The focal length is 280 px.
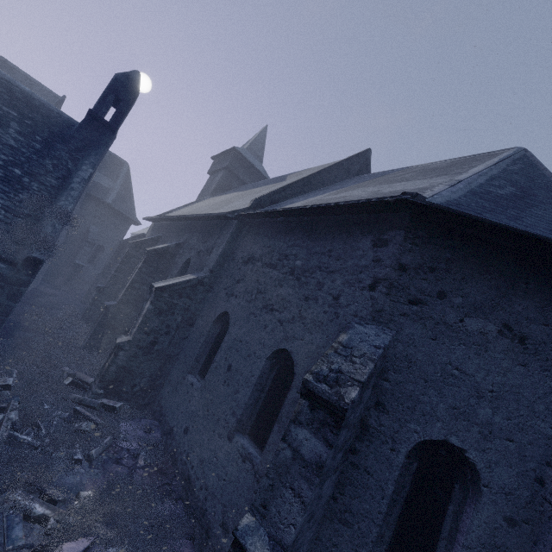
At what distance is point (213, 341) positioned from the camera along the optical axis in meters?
8.16

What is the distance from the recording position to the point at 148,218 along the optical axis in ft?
59.8

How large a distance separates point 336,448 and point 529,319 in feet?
11.6

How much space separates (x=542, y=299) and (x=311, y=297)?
3.70m

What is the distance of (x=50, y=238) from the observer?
8969 mm

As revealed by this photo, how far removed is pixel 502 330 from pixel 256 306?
487cm

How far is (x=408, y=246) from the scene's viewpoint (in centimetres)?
482

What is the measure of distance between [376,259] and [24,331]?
43.8 feet

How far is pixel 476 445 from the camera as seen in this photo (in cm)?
397

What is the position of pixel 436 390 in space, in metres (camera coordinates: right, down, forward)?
(2.46, 1.75, 4.22)

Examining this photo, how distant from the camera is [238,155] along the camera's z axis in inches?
877

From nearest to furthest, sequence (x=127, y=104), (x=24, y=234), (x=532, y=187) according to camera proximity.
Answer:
(x=532, y=187)
(x=24, y=234)
(x=127, y=104)

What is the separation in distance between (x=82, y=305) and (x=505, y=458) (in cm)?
2182

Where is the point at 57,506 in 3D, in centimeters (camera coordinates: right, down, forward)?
(-380, 401, 479)

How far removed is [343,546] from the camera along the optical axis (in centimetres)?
396

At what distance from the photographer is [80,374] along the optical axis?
8789 mm

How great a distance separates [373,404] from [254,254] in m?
5.26

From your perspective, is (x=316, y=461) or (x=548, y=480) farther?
(x=548, y=480)

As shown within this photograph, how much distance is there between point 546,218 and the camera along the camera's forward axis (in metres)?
4.94

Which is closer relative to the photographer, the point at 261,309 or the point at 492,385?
the point at 492,385

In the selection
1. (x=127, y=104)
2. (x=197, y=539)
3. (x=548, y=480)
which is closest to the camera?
(x=548, y=480)

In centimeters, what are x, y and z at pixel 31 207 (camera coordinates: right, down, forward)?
(-801, -225, 905)

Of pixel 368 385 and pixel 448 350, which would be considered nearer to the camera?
pixel 368 385
